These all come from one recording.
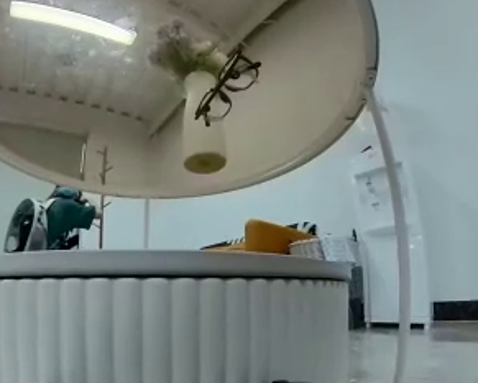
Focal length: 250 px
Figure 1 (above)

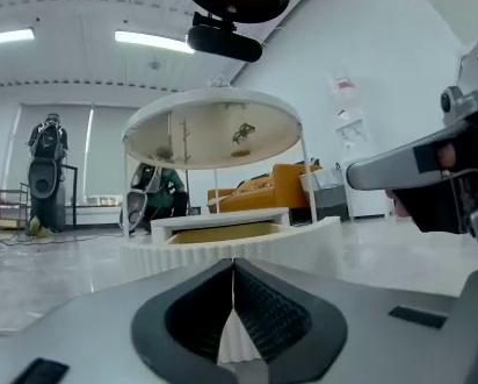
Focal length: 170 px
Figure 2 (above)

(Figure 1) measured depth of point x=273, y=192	2.08 m
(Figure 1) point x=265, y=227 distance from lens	1.32 m
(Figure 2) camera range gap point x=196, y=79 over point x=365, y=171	3.02 m
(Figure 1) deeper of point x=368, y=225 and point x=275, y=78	point x=368, y=225
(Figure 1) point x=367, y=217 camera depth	1.24 m
